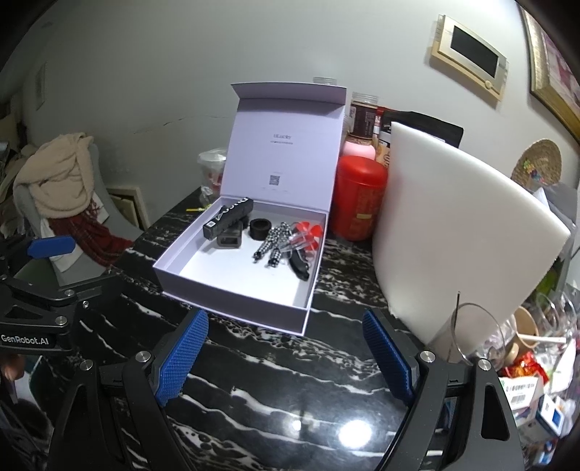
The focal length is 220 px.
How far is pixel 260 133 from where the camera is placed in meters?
0.41

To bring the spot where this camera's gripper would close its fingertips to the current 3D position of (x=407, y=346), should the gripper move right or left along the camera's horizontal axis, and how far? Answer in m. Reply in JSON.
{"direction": "right", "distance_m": 0.051}

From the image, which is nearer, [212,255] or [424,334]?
[424,334]

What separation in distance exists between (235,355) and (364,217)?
0.32 meters

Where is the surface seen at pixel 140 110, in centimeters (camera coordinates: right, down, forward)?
(-55.0, -51.8, 59.2)

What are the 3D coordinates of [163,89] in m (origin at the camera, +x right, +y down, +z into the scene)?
(-0.417, -0.537, 0.532)

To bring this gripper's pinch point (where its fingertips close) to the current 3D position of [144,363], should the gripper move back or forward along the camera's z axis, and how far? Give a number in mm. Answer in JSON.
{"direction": "back", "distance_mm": 64}

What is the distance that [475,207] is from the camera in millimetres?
162

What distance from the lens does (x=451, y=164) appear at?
18.2 centimetres

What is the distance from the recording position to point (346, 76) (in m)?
0.42

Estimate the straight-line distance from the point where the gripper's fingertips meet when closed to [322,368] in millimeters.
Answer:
163

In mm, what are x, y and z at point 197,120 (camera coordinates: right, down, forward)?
(-280, -403, 588)

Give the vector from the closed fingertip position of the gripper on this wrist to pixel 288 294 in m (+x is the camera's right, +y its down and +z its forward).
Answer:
(0.002, 0.034, 0.197)

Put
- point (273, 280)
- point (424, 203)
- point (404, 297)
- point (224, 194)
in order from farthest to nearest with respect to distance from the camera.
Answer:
point (224, 194)
point (273, 280)
point (404, 297)
point (424, 203)

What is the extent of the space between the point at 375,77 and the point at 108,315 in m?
0.74

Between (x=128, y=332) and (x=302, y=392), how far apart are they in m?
0.25

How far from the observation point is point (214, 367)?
23.2cm

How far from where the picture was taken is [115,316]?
263mm

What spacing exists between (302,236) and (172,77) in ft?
2.25

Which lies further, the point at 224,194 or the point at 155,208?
the point at 155,208

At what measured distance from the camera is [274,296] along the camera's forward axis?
32.2 cm

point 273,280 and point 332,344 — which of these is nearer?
point 332,344

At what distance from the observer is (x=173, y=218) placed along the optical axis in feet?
1.57

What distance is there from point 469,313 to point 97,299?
0.33 meters

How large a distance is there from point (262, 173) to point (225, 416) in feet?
1.31

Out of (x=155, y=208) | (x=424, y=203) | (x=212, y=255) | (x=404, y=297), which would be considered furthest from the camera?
(x=155, y=208)

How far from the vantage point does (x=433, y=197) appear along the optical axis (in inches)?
8.75
